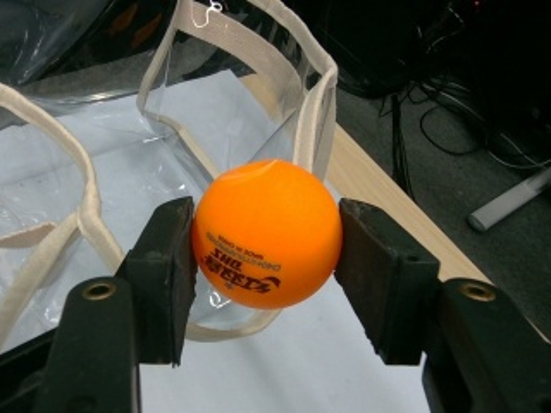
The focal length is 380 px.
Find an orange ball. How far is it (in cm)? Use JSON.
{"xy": [267, 228], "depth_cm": 7.3}
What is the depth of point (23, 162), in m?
0.367
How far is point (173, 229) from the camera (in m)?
0.080
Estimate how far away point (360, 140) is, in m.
1.391
